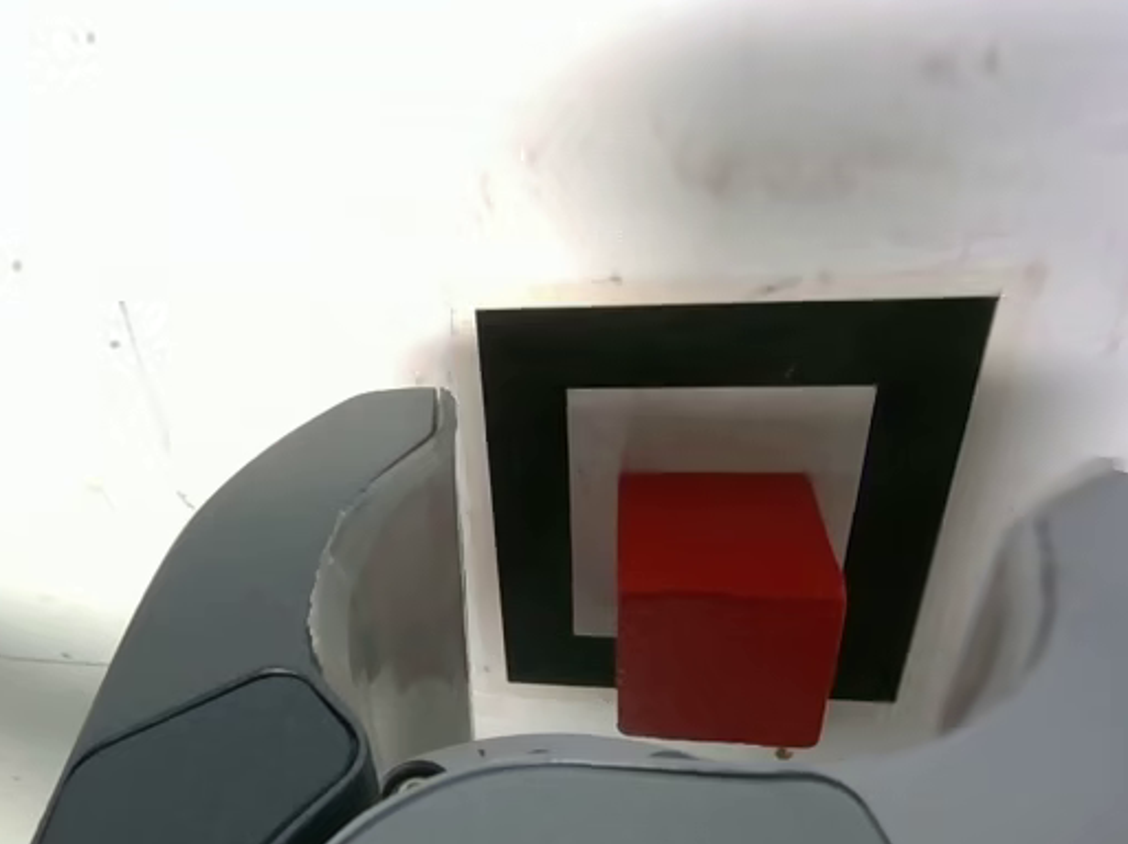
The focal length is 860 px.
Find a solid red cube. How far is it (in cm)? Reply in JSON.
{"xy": [731, 587], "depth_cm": 15.4}
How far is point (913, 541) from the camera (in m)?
0.187
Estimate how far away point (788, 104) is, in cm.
14.5
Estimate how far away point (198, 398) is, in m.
0.199
